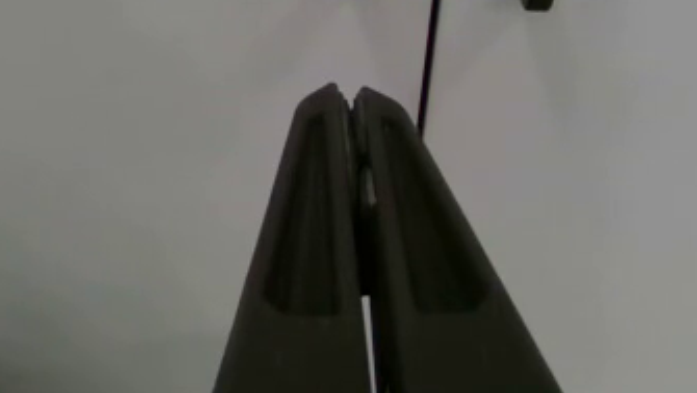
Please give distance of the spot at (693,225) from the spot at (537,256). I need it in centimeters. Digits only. 9.1
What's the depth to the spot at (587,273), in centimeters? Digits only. 45.0
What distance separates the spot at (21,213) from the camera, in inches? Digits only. 16.8
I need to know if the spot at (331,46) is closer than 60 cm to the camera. Yep
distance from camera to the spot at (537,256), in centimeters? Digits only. 44.1
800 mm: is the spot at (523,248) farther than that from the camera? Nope
